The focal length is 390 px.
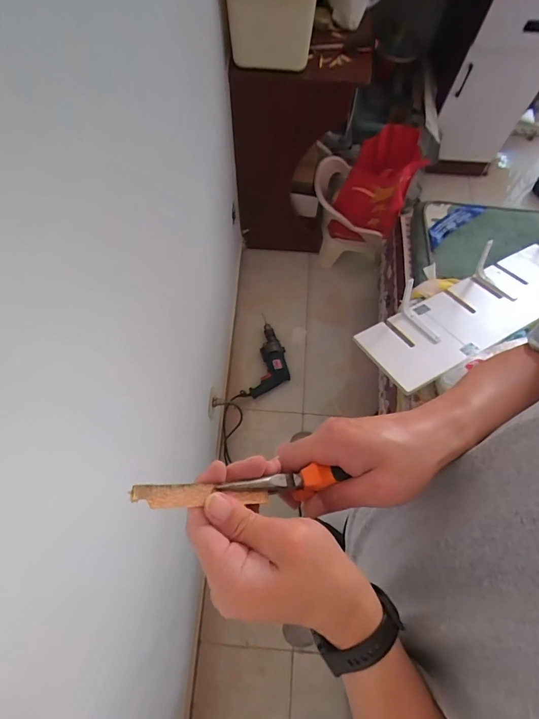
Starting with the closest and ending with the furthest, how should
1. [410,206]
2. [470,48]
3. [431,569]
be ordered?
[431,569] < [470,48] < [410,206]

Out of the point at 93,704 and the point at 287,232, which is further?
the point at 287,232

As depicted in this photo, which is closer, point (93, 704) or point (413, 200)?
point (93, 704)

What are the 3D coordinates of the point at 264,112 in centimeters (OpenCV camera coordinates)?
(-1.5, -76.3, 120.1)

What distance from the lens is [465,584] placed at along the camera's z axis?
0.884 ft

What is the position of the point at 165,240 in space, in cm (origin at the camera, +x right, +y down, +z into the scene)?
(-32.2, -36.7, 119.7)

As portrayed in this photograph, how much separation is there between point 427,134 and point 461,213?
0.531 m

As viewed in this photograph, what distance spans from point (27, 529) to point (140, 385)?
1.773 ft

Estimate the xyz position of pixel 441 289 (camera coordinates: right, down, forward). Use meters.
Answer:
(0.529, -0.215, 1.194)

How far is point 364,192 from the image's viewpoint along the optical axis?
4.378 ft

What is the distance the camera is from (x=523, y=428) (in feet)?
0.896

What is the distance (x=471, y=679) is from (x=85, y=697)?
1244mm

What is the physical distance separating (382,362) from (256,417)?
629 mm

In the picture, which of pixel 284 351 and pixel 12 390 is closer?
pixel 12 390

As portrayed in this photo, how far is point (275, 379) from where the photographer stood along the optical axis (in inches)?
62.52

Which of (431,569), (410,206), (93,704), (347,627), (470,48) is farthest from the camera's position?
(410,206)

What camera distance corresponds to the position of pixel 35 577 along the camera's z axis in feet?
3.670

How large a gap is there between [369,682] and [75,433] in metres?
1.228

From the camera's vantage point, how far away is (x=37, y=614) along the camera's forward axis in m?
1.086

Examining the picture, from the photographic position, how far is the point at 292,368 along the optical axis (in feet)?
5.293

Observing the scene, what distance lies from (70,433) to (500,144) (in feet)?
7.177

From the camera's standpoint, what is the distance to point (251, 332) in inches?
65.71

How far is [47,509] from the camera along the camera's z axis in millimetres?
1217
